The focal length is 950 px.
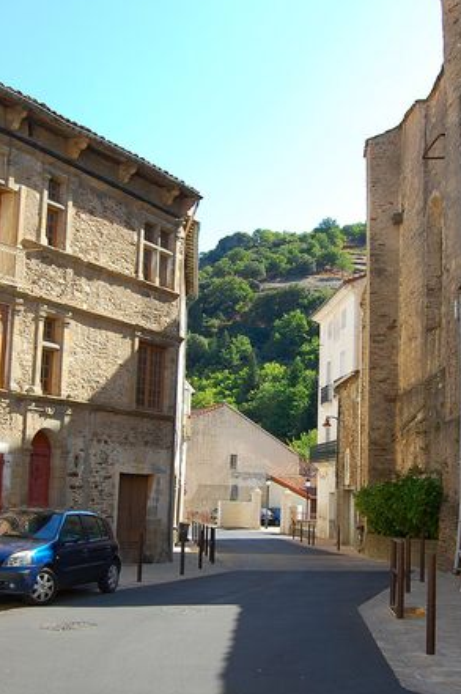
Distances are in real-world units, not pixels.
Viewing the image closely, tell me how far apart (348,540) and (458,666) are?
3219 cm

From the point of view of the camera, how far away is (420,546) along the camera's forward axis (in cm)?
2341

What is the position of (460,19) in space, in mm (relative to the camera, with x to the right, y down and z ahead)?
(5732, -8158, 23758)

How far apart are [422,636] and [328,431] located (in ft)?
127

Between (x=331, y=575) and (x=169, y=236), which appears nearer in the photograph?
(x=331, y=575)

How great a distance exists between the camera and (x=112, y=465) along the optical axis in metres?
24.3

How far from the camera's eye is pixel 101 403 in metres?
24.0

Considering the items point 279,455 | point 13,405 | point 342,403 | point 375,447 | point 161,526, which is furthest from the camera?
point 279,455

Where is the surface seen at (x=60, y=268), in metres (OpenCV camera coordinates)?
(-4.11, -1.90, 23.21)

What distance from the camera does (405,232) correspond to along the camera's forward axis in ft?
104

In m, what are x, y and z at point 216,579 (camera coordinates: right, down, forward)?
(-0.30, 4.97, 20.13)

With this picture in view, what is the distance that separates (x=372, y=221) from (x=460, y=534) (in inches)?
571

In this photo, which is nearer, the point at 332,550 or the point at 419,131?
the point at 419,131

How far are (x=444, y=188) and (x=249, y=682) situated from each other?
786 inches

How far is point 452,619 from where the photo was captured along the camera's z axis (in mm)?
12634

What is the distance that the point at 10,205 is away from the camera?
22.2 m

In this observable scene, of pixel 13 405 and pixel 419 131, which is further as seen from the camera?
pixel 419 131

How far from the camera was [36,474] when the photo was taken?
22319 millimetres

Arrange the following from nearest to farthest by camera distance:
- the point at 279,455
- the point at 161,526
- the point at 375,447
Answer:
the point at 161,526, the point at 375,447, the point at 279,455

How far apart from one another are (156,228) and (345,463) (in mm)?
15919

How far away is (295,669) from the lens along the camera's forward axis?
8559 mm

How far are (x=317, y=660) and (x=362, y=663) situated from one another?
1.45ft

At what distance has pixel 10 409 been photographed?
70.5 ft
